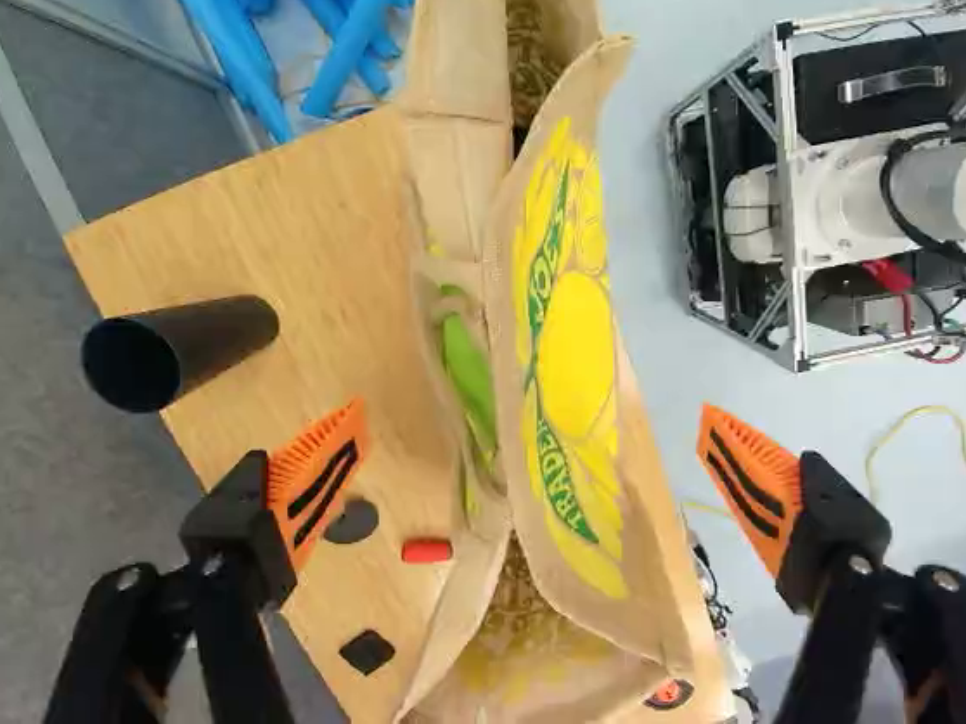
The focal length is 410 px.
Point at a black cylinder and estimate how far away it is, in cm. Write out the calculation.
Location: (180, 349)
Edge pixels: (174, 307), (189, 392)
Apparent size = √((189 - 174)² + (392 - 307)²) = 86 px
Real size ≈ 8.0 cm
Distance = focal length · real size / apparent size = 410 · 8.0 / 86 = 38.1 cm
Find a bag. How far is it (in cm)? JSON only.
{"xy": [577, 359], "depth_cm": 41.5}
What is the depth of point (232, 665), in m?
0.083
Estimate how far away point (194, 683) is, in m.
0.494
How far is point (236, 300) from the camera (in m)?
0.468
